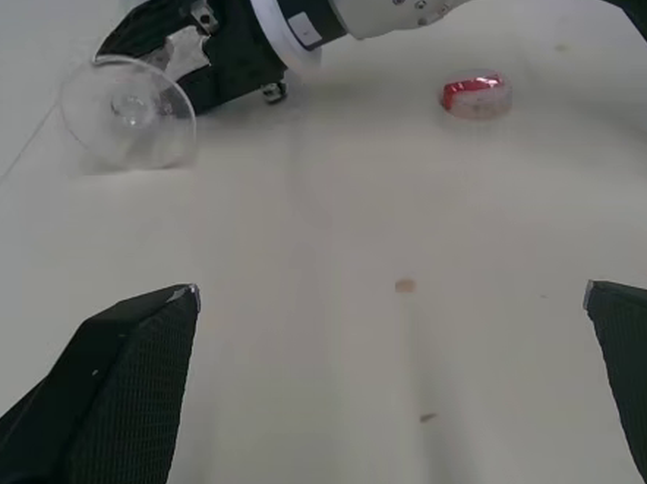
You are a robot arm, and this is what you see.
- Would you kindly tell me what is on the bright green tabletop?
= The surface is whitish, not bright green.
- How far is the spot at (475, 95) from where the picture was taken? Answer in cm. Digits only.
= 31.3
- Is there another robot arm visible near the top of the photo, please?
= Yes, there is.
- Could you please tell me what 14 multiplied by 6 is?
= 14 multiplied by 6 is 84.
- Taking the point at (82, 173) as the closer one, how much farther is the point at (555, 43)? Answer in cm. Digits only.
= 5.1
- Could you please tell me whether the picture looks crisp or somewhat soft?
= The picture looks somewhat soft, with little fine detail.
